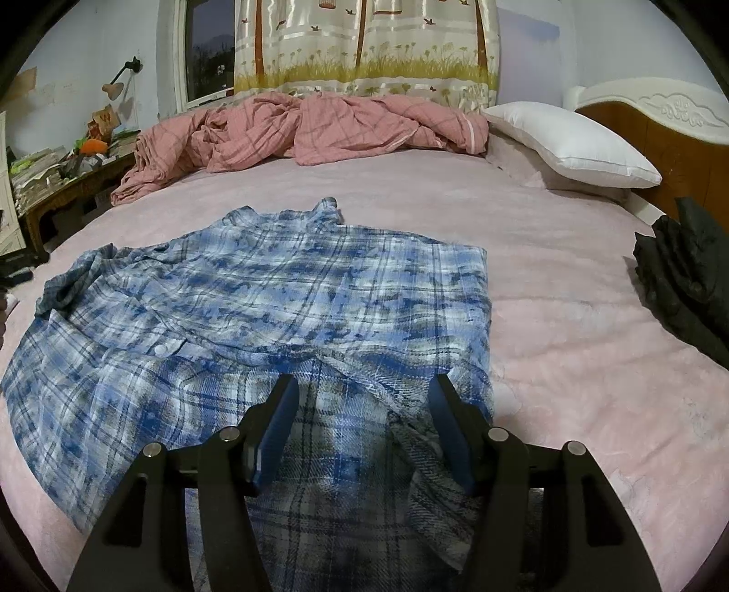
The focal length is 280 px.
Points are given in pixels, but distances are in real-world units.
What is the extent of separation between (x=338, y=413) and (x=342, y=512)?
0.155 ft

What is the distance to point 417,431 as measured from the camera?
0.116 m

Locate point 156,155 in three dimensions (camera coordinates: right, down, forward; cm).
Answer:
(-81.2, -60.5, 77.0)

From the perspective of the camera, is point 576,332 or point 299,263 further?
point 299,263

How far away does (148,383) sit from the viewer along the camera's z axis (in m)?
0.139

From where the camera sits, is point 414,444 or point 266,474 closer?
point 266,474

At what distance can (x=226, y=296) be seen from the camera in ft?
0.799

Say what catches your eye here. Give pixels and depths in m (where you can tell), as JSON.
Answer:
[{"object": "white pillow", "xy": [574, 145], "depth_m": 0.437}, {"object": "crumpled pink quilt", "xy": [296, 132], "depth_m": 0.862}, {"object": "dark garment", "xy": [687, 278]}, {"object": "headboard", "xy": [674, 122]}, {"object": "pink bed", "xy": [569, 283], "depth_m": 0.250}, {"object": "cluttered wooden table", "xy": [59, 181]}]

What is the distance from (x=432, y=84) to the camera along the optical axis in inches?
34.18

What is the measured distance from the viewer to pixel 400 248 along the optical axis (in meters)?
0.304

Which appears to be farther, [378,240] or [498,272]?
[378,240]

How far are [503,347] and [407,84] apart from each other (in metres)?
1.206

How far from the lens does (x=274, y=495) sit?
9.6 centimetres

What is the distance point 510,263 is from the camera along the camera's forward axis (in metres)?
0.282

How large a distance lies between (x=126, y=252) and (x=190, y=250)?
151 millimetres

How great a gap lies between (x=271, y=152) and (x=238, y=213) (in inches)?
24.50

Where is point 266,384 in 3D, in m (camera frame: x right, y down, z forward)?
(-0.051, 0.041, 0.142)

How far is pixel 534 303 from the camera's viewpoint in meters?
0.220
